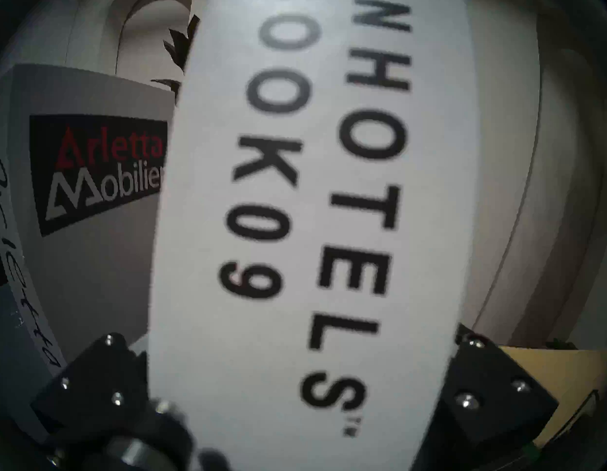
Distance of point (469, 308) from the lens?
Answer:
119.7 cm.
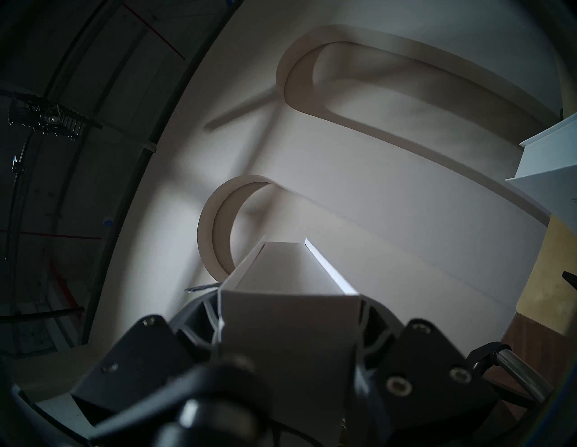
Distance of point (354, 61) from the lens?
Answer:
150.7 cm.
